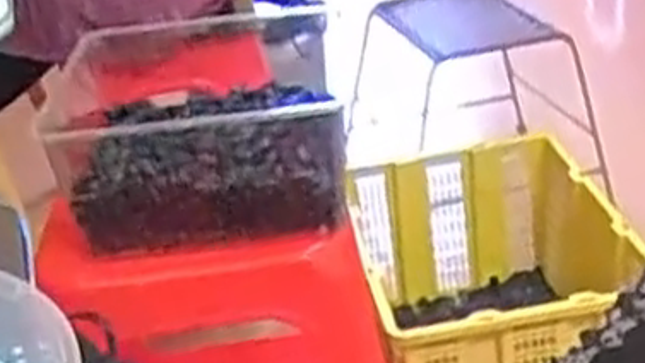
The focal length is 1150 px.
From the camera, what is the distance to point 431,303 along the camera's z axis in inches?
70.95

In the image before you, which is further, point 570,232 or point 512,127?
point 512,127

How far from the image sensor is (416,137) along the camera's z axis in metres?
2.48

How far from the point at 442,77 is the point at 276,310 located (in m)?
1.29

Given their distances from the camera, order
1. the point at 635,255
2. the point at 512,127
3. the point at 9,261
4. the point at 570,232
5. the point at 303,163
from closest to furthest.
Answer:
the point at 9,261
the point at 303,163
the point at 635,255
the point at 570,232
the point at 512,127

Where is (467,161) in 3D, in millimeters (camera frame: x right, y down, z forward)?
(221, -30, 1737)

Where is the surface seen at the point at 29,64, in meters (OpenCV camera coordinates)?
(-0.423, -0.170, 1.687)

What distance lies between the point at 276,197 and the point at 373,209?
62.1 cm

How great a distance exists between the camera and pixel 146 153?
1.17 m

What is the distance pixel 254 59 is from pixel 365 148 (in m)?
0.52

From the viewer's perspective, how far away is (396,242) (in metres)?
1.74

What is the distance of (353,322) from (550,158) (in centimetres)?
58.3

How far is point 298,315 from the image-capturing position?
3.777 feet

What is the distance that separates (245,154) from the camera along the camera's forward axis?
114.6cm

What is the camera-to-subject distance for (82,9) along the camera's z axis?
5.897 feet

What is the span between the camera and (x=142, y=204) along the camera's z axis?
3.510 ft

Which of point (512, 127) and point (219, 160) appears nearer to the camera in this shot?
point (219, 160)

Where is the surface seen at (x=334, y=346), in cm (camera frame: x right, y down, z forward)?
(1.3, 17.2, 119.1)

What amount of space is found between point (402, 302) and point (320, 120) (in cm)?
72.9

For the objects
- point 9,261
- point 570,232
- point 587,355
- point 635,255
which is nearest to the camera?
point 587,355

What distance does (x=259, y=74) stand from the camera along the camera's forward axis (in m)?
1.93

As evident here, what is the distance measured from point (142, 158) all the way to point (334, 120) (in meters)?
0.21

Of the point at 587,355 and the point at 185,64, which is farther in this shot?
the point at 185,64
